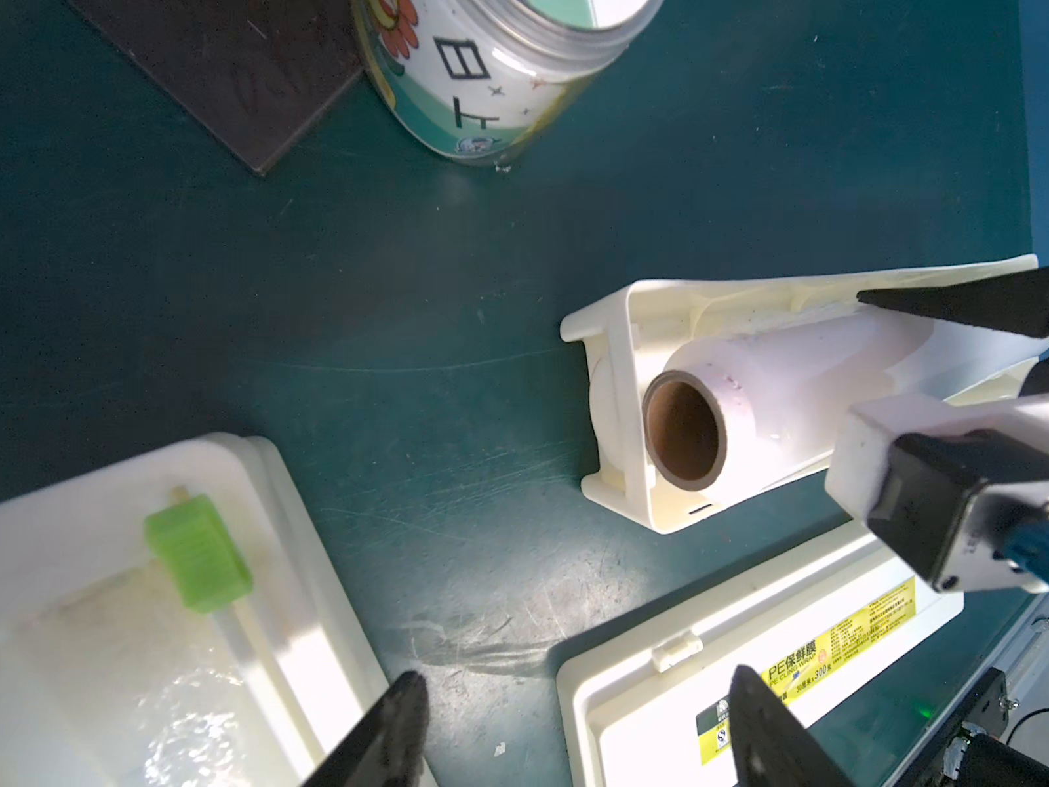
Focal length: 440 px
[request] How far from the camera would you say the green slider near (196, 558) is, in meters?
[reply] 0.092 meters.
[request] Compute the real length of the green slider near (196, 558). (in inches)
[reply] 0.9 inches.
